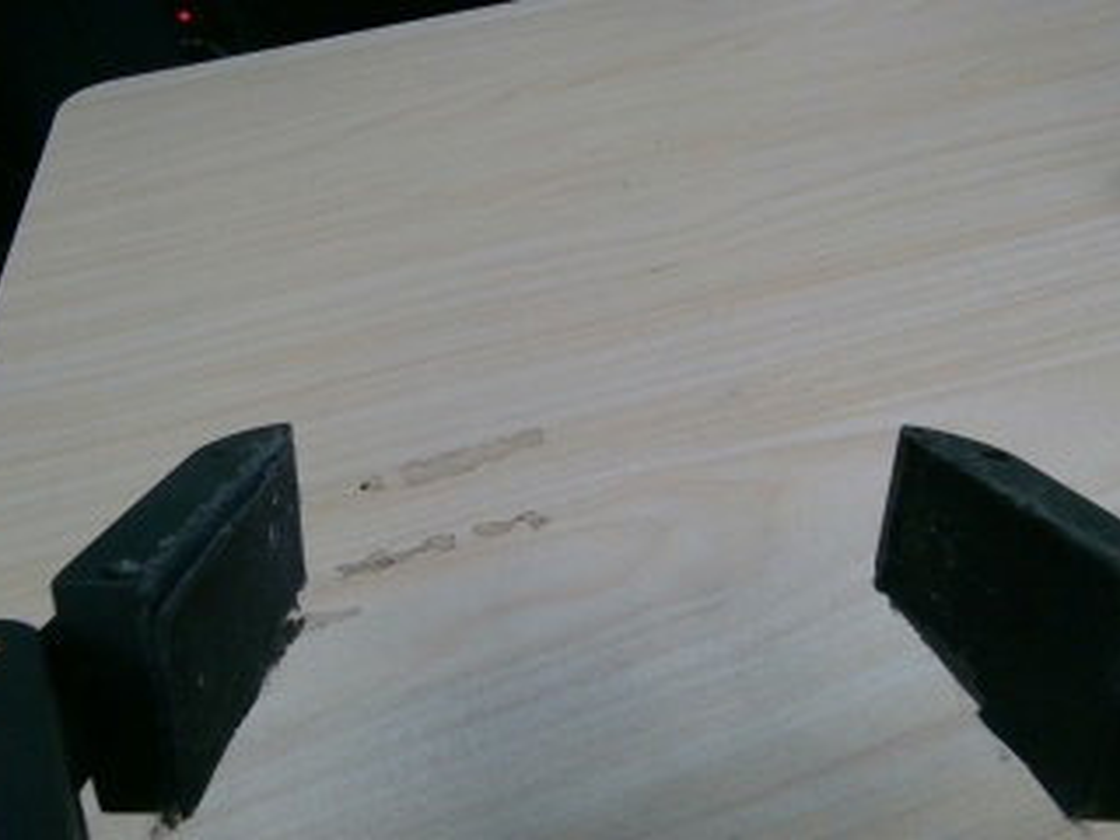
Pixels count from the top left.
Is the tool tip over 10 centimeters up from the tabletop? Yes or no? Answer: no
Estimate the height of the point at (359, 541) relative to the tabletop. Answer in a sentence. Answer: Relative to the tabletop, the height of the point at (359, 541) is 0.0 centimeters.
